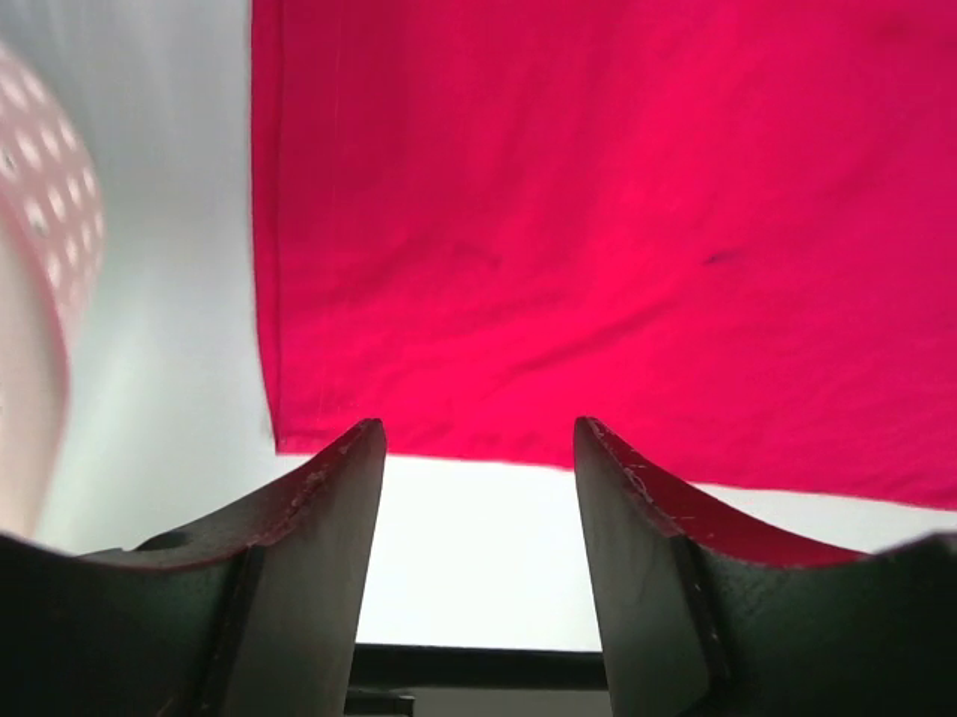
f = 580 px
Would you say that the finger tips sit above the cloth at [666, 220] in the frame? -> No
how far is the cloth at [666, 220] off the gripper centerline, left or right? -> Right by 6.4 centimetres
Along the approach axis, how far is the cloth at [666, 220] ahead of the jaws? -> 7.7 centimetres
